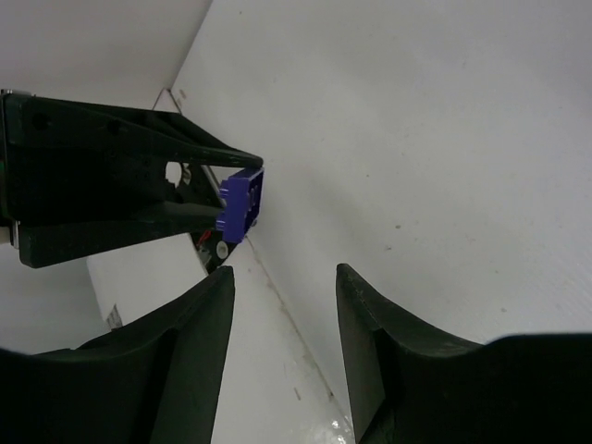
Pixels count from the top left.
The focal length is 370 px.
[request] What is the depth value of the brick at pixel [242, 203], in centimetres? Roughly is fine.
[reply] 18 cm
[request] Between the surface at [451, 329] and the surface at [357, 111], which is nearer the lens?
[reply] the surface at [451, 329]
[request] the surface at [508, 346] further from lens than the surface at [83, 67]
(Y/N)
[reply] N
